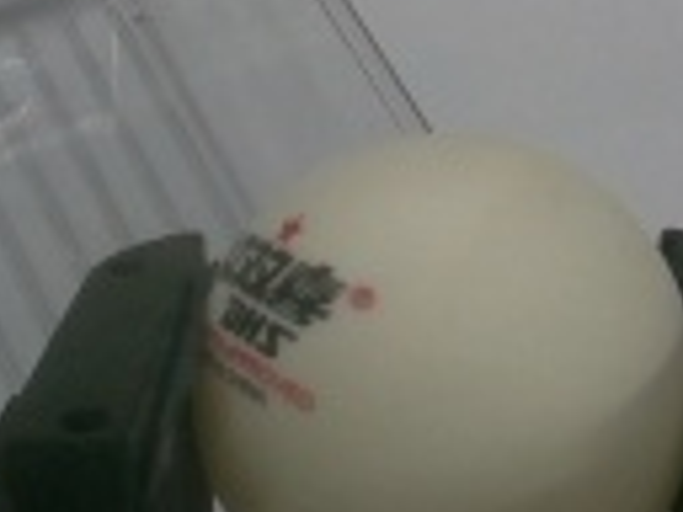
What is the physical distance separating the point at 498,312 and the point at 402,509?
1.6cm

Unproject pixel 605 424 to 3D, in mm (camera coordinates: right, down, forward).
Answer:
(18, 11, 79)

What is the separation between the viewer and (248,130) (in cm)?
24.1

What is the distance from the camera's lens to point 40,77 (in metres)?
0.236

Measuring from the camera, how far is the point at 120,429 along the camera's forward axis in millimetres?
74

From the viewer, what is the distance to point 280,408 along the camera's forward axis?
83 millimetres

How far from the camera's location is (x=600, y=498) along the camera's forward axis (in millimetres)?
81

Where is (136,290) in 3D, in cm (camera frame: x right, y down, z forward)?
(-1.7, 0.3, 9.3)

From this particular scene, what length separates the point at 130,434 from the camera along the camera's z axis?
7.4 centimetres

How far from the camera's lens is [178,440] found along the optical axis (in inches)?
3.34

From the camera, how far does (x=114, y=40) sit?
0.795 ft

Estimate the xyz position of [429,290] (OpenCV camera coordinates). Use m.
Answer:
(0.005, 0.002, 0.073)

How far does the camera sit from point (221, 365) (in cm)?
8.8
